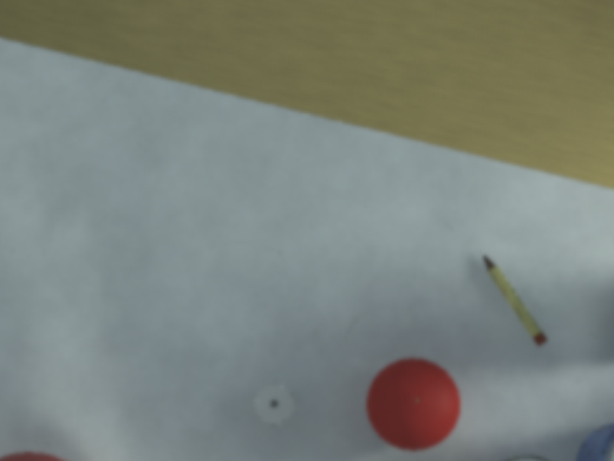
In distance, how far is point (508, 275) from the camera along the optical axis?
3.363 ft

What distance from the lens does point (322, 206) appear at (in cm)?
104.5

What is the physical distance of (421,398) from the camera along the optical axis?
0.923 meters

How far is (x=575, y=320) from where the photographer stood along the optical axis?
101.4 centimetres

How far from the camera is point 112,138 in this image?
106.6 centimetres
